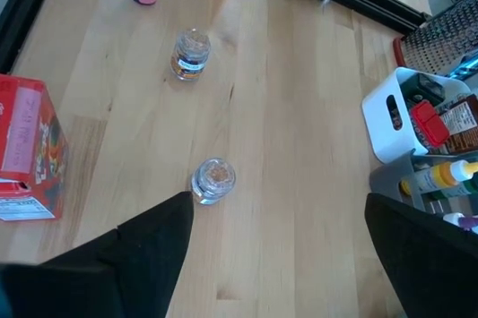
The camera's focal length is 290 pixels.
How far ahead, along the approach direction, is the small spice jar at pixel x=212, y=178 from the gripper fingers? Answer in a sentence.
The small spice jar at pixel x=212, y=178 lies ahead of the gripper tips, along the gripper axis, by 6.4 inches.
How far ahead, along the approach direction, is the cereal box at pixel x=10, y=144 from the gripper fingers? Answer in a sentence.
The cereal box at pixel x=10, y=144 lies ahead of the gripper tips, along the gripper axis, by 2.4 inches.
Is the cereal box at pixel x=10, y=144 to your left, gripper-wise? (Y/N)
Y
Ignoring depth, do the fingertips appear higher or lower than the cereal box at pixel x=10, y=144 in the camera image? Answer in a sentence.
In the camera image, the fingertips appear lower than the cereal box at pixel x=10, y=144.
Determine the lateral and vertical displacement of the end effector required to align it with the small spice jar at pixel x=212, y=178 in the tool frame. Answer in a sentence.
In the gripper's frame, pointing the fingers straight at the small spice jar at pixel x=212, y=178 calls for a shift of 2.0 inches left and 2.6 inches down.
